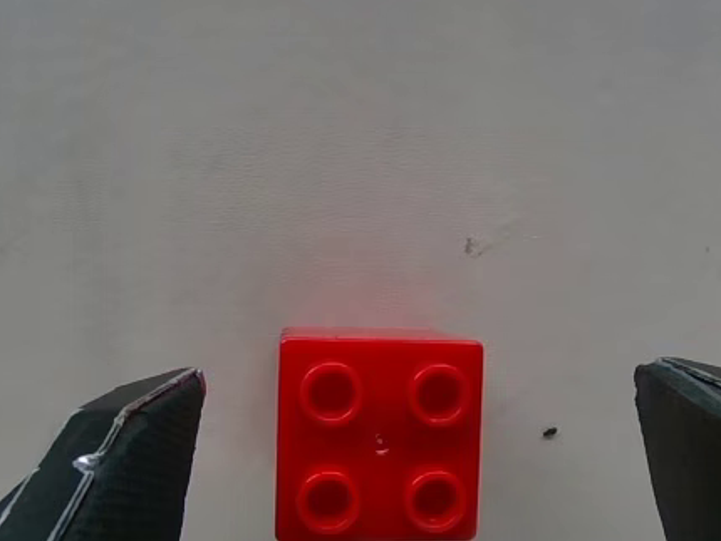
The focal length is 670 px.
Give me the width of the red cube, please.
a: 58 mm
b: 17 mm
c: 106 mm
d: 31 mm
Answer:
d
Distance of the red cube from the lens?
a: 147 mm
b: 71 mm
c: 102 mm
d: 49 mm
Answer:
c
